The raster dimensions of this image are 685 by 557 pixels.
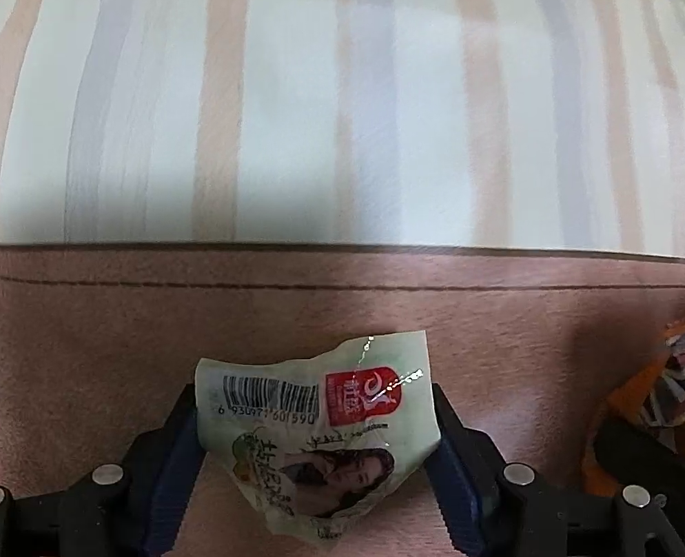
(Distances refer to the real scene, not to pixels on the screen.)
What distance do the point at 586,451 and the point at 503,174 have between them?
104 mm

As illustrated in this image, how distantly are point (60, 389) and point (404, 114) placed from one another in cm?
13.9

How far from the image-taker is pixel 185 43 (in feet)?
0.363

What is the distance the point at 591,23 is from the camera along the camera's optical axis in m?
0.129

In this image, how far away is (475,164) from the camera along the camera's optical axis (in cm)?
12.2

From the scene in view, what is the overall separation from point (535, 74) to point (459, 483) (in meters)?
0.130

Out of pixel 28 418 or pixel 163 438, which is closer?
pixel 163 438

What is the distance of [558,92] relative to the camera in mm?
126

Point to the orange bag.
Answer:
[679,405]

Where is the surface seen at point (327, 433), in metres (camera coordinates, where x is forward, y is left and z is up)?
(0.093, 0.003, -0.036)

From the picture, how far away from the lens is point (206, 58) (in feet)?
0.365

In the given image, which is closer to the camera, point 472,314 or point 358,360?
point 358,360

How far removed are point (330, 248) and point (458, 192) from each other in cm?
4.2

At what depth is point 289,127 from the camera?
115 mm

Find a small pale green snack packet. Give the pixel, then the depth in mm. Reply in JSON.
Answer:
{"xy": [316, 436], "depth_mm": 94}

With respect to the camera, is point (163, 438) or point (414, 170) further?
point (414, 170)

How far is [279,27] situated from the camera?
115mm

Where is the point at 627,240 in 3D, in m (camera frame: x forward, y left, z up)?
(0.132, -0.107, 0.014)

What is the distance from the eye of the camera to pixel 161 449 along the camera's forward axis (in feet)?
0.266
